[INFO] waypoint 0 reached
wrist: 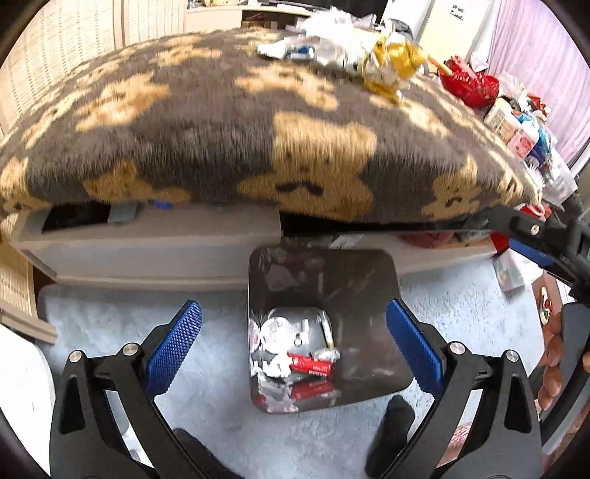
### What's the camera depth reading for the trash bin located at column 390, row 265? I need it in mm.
295 mm

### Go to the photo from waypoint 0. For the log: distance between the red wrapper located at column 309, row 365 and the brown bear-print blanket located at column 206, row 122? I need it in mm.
413 mm

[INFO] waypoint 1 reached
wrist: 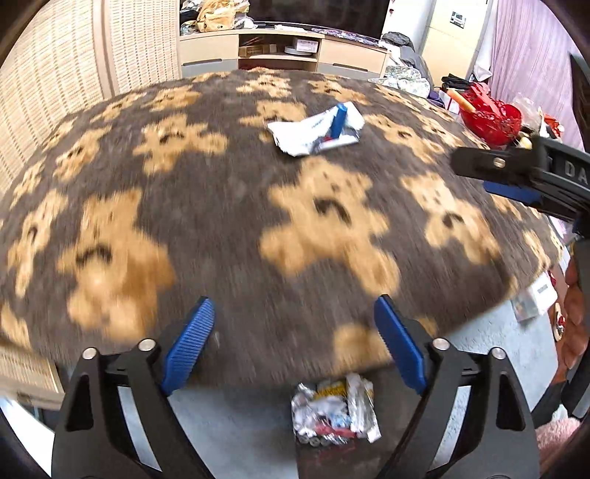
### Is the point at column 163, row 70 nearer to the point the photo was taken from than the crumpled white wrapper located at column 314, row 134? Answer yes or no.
No

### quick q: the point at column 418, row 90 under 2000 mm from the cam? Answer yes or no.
Yes

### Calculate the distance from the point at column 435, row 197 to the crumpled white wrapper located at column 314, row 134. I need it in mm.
143 mm

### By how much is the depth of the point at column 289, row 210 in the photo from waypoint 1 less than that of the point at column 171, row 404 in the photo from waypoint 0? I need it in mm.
149 mm

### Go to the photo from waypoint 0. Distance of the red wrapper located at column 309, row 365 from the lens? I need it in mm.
378 mm

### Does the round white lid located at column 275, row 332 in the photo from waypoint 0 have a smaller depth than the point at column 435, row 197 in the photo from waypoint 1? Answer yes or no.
No

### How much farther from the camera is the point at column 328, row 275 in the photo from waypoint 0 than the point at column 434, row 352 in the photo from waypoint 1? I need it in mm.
204 mm

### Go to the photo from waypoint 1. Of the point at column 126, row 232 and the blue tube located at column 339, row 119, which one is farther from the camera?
The blue tube located at column 339, row 119

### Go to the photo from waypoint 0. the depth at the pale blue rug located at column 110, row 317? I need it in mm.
365 mm

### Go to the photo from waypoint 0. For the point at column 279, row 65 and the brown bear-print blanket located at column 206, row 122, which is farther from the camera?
The point at column 279, row 65

